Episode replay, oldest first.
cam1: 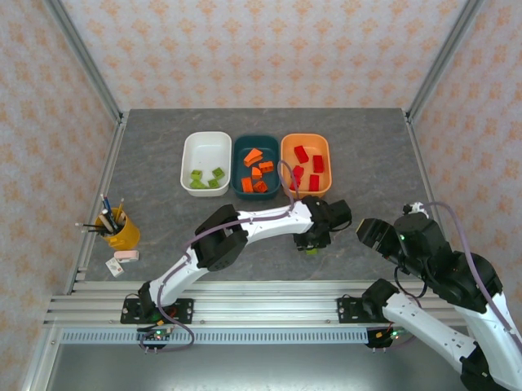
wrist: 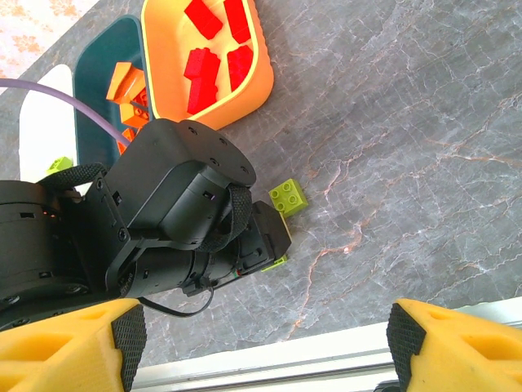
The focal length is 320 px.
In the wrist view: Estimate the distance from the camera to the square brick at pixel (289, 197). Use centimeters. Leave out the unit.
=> 34.8
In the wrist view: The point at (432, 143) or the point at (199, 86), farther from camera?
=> point at (199, 86)
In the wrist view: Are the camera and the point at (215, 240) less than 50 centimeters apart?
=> yes
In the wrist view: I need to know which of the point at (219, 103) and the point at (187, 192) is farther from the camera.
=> point at (219, 103)
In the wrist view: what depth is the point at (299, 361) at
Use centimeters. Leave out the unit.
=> 33.7
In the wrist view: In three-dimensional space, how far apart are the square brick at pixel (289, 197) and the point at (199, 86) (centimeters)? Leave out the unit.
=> 19.7
